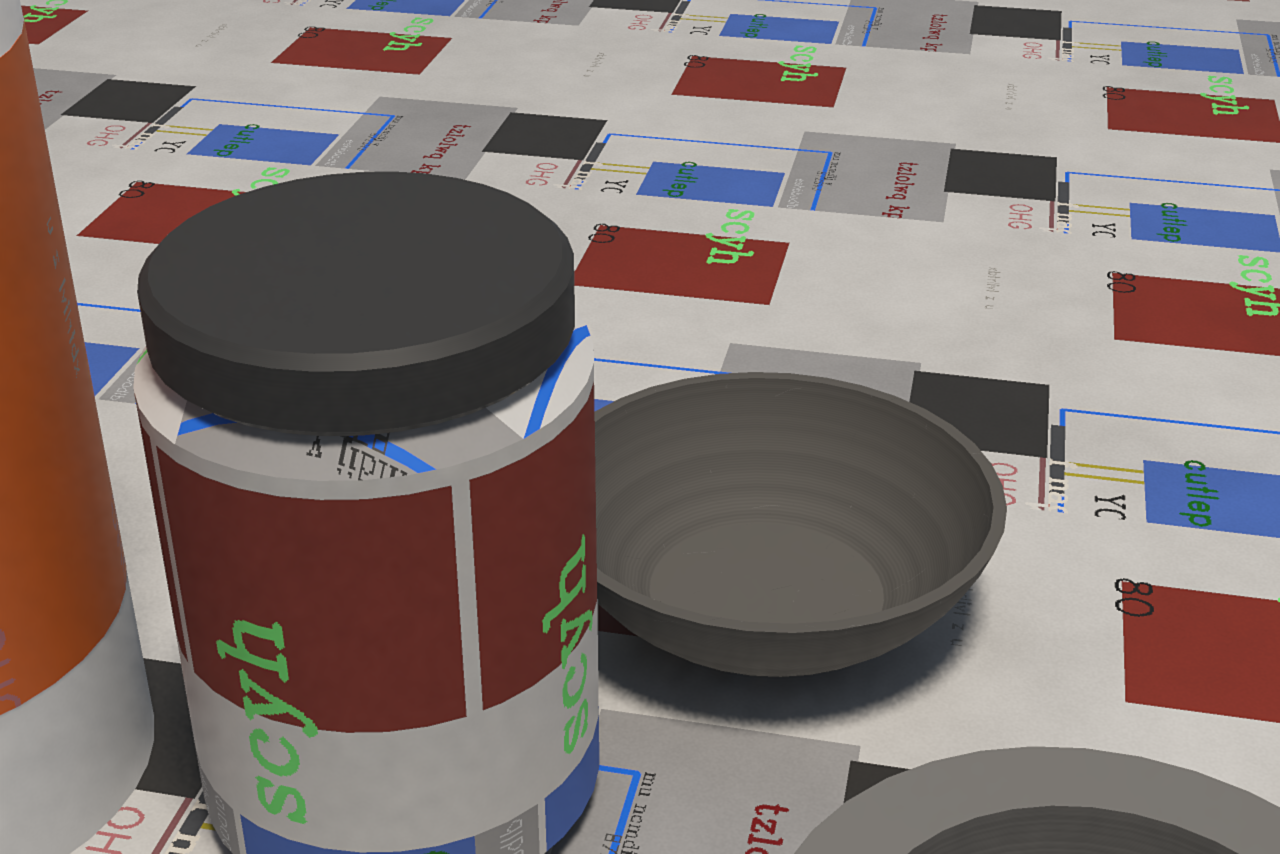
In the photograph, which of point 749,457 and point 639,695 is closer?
point 639,695

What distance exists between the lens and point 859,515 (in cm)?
43.2

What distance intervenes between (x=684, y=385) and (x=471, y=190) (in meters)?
0.126

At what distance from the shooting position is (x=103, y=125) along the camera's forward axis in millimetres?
667

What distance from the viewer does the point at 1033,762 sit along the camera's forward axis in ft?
0.983

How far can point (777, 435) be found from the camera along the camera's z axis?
1.451 feet

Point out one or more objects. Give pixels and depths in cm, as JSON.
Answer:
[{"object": "jar", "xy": [377, 513], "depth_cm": 28.2}]

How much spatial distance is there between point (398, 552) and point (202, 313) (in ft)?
0.163

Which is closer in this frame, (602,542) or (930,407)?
(602,542)

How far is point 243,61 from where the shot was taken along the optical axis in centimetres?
72.6

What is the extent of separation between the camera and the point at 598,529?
16.34 inches

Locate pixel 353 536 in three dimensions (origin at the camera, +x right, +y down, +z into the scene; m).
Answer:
(-0.046, 0.018, 0.283)

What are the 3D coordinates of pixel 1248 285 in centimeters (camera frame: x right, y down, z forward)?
(19.2, -4.5, 55.6)

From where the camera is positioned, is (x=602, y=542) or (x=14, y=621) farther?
(x=602, y=542)

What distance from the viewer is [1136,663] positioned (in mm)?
397

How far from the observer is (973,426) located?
0.484 meters

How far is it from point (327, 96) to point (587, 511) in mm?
419

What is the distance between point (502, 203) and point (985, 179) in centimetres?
34.4
